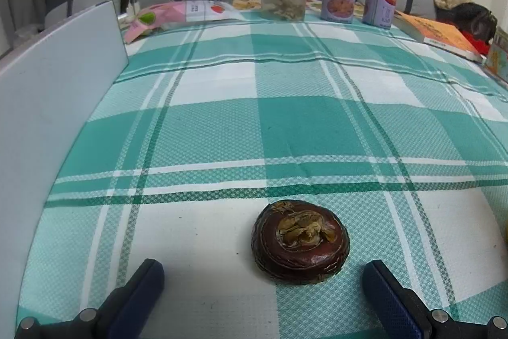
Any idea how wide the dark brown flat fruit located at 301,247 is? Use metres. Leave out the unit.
0.043
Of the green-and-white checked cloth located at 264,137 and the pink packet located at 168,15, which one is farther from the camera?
pink packet
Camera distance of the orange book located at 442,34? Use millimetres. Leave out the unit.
359
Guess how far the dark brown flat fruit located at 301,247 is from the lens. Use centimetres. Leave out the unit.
9.7
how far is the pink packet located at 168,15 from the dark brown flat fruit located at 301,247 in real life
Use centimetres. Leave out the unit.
43.7
